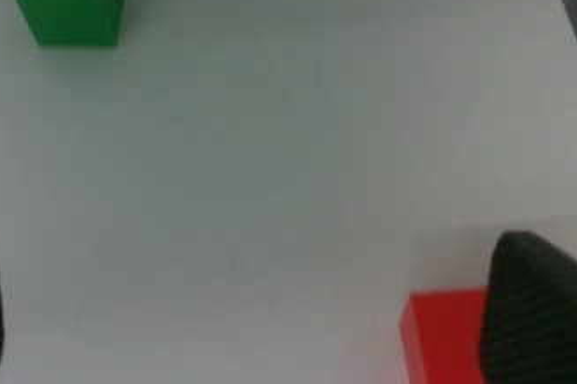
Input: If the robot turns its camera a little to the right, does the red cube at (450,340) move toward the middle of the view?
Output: yes
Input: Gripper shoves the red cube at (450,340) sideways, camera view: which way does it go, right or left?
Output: right
